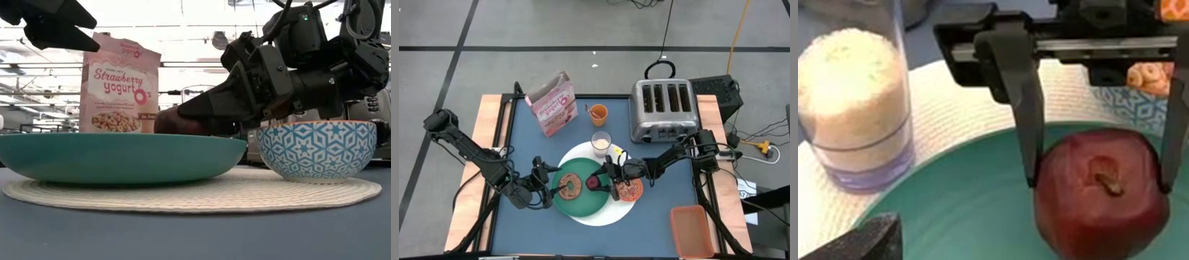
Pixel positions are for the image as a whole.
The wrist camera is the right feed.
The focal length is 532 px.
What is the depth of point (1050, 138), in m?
0.327
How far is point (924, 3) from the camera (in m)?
0.491
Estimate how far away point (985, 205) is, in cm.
31.7
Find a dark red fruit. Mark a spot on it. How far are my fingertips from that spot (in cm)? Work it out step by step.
Where the fingertips would meet: at (1051, 244), depth ≈ 11.0 cm
Dark red fruit: at (1099, 197), depth ≈ 23.7 cm
Ahead = object depth − fingertip depth = 23.7 − 11.0 = 12.7 cm
Right of the fingertips ≈ 3.4 cm
Down from the fingertips ≈ 0.1 cm
Total distance = √(ahead² + right² + down²) = √(12.7² + 3.4² + 0.1²) = 13.1 cm
